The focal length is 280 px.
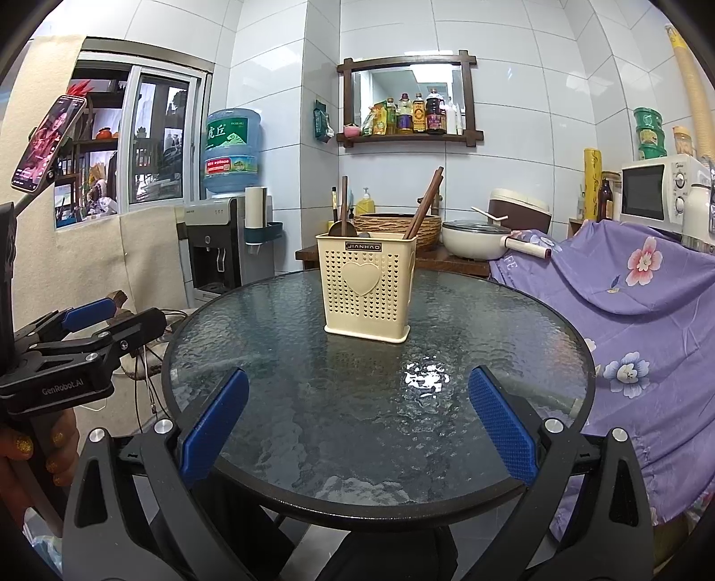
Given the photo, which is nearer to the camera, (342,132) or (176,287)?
(176,287)

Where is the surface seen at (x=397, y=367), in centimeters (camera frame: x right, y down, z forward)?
(5.4, 10.4, 35.0)

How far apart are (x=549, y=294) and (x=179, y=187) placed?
1611 mm

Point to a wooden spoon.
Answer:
[343, 211]

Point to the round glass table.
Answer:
(491, 340)

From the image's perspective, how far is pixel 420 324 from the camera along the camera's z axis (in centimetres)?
47.3

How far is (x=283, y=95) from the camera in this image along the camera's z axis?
3.383 feet

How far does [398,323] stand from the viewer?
0.401 meters

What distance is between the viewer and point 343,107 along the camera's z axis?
132.0 cm

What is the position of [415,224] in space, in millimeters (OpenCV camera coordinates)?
(89, -97, 405)

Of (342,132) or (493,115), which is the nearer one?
(493,115)

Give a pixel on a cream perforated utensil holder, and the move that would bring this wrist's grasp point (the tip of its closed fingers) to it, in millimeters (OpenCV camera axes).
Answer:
(368,292), offset (15, -31, 270)

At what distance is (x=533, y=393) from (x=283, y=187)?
1.212 metres

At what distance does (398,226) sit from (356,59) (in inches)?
45.24

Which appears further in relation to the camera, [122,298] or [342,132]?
[342,132]

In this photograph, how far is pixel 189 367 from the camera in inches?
13.05

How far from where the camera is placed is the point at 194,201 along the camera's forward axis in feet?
3.804

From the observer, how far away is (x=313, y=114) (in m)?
1.126

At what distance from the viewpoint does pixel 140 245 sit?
2.892 feet

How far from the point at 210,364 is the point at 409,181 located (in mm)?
1304
